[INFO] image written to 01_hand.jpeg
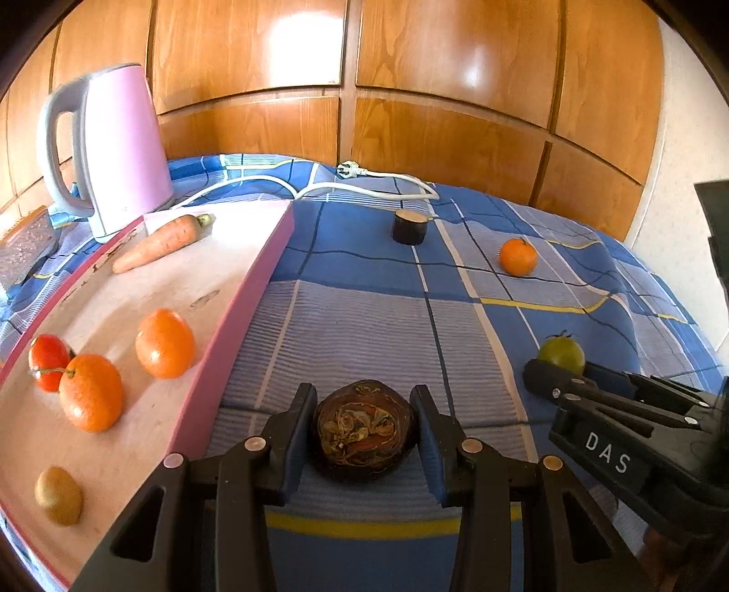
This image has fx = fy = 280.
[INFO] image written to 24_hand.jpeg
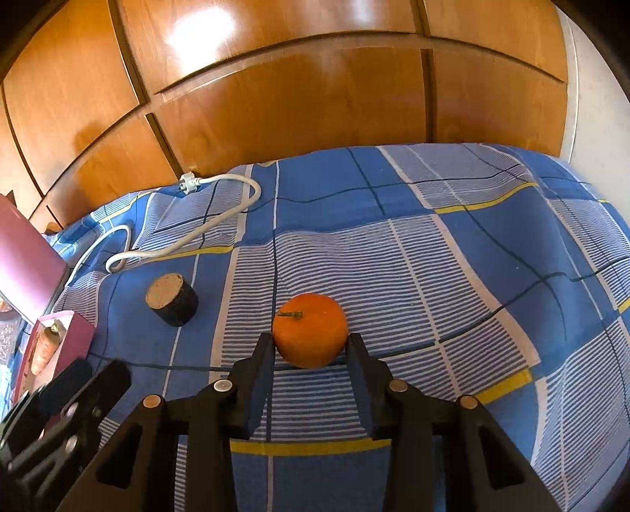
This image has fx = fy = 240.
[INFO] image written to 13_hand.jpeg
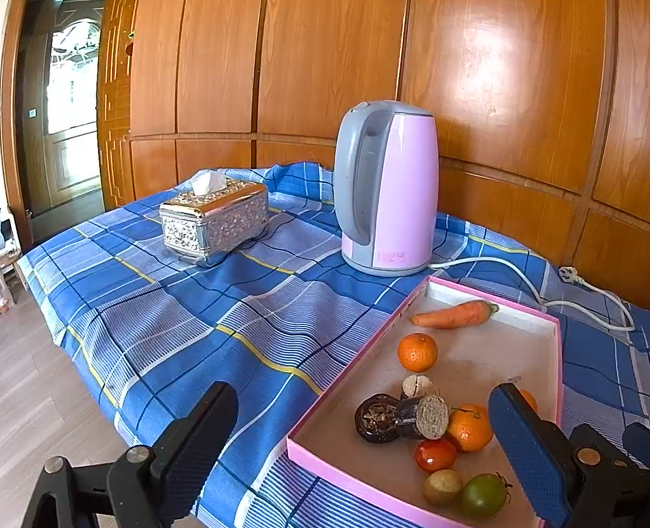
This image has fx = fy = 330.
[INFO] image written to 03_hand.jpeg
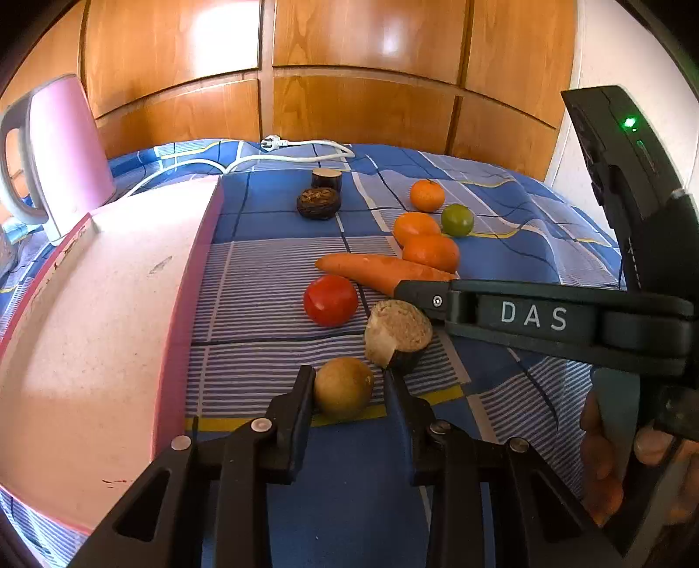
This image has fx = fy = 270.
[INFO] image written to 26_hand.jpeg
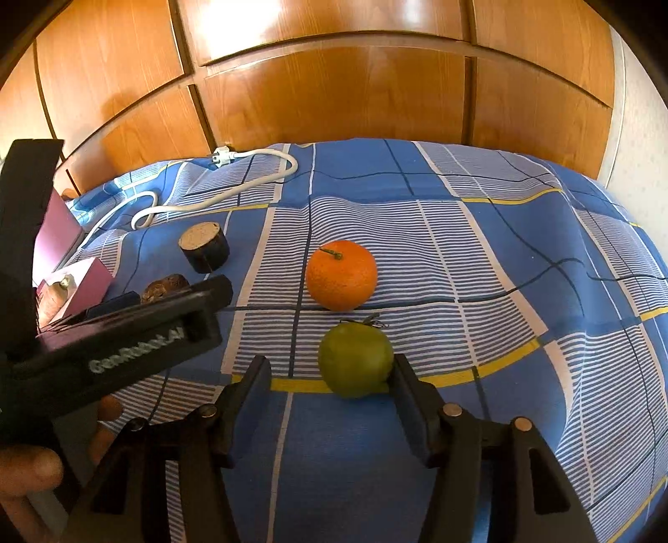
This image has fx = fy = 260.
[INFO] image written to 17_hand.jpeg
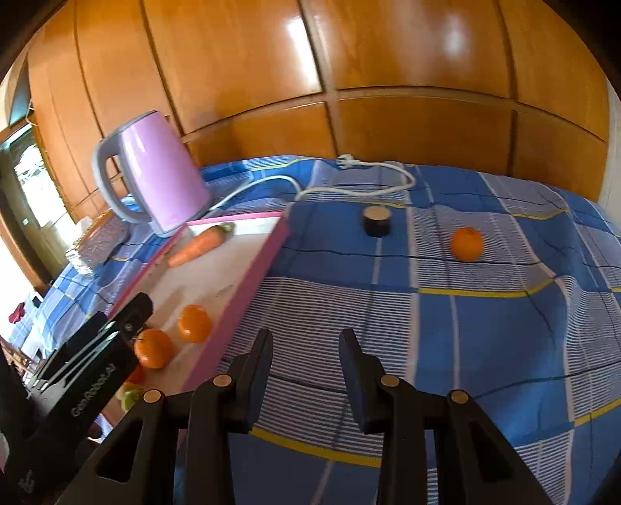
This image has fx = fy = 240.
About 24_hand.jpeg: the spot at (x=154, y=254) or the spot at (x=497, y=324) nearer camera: spot at (x=497, y=324)
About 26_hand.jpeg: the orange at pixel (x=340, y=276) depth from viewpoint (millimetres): 127
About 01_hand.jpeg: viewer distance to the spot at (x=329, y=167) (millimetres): 422
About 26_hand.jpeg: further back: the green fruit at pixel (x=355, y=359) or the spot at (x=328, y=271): spot at (x=328, y=271)
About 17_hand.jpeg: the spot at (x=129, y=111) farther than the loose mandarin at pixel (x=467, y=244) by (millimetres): 238
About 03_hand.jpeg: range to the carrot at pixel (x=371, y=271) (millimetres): 167
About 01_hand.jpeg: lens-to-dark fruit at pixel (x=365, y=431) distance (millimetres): 92
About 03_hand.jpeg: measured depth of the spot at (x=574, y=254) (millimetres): 262
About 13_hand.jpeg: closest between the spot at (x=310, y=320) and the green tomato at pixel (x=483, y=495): green tomato at pixel (x=483, y=495)
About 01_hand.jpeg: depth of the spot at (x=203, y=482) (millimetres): 60
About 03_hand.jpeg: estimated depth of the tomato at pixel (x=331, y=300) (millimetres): 141
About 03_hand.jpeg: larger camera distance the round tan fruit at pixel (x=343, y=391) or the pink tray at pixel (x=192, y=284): pink tray
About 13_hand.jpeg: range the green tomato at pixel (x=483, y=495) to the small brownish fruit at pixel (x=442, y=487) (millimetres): 29
